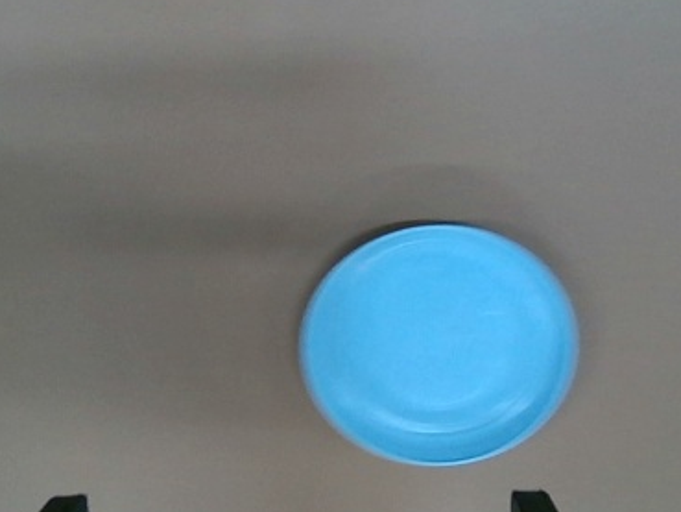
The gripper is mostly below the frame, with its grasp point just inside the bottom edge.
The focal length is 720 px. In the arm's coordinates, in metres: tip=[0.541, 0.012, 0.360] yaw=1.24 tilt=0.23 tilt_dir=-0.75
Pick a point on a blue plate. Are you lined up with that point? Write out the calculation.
Blue plate: pixel (440, 333)
Where the gripper would land: (375, 164)
Error right in the picture: about 0.049 m
Error up in the picture: about -0.130 m
Picture right, in the arm's axes = (cos(yaw), sin(yaw)) = (cos(1.24), sin(1.24)) = (0.325, 0.946)
Picture up, in the arm's axes = (-sin(yaw), cos(yaw)) = (-0.946, 0.325)
Move = error right * picture right + error up * picture up = 0.049 * (0.325, 0.946) + (-0.130) * (-0.946, 0.325) = (0.139, 0.004) m
Target = tip + move = (0.541, 0.012) + (0.139, 0.004) = (0.680, 0.016) m
Length of the move = sqrt(0.139^2 + 0.004^2) = 0.139 m
Lined up (within 0.02 m)? 0.139 >= 0.02, so no
